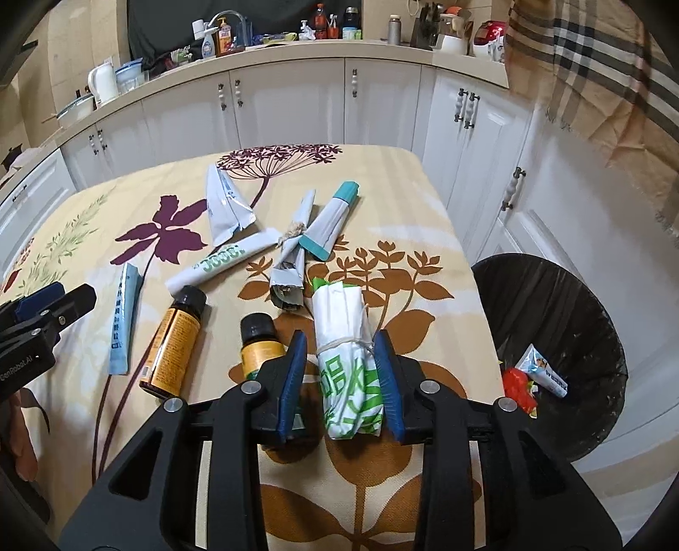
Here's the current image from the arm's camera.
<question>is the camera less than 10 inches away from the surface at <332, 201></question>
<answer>yes</answer>
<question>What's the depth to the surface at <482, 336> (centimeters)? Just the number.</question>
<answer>13.9</answer>
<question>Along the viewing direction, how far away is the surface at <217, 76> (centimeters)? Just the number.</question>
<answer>70.0</answer>
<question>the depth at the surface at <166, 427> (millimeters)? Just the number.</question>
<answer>53</answer>
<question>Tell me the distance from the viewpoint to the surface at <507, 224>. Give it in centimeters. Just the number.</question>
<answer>53.9</answer>
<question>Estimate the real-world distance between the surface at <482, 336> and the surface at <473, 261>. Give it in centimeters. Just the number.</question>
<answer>66.7</answer>
